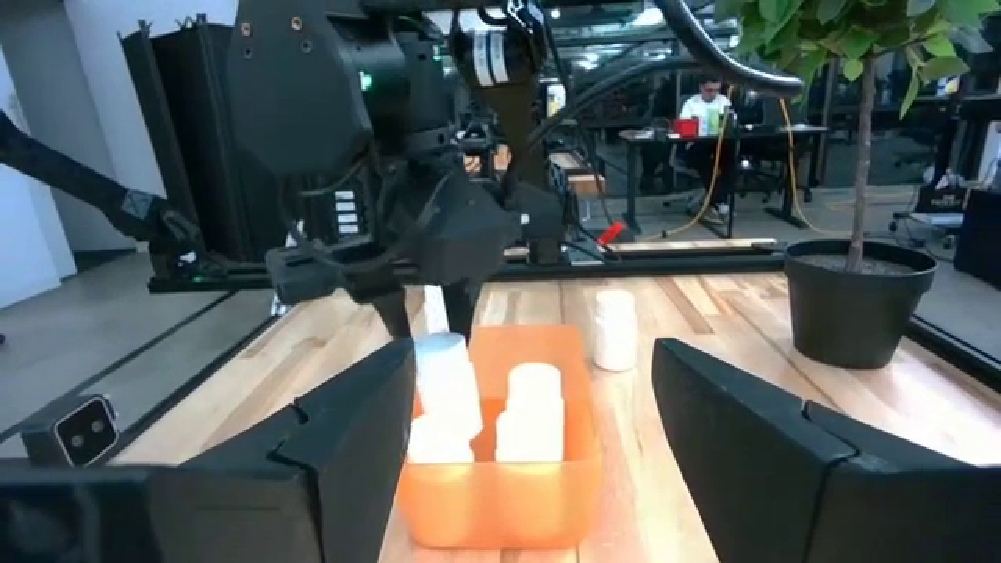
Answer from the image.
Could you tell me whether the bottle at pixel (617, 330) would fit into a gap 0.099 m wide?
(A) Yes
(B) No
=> A
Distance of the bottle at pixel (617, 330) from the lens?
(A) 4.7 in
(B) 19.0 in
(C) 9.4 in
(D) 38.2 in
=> B
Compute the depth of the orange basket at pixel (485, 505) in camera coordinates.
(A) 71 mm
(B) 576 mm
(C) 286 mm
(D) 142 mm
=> C
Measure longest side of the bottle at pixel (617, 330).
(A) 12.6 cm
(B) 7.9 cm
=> B
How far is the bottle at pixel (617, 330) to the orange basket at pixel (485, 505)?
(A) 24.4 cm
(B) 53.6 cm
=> A
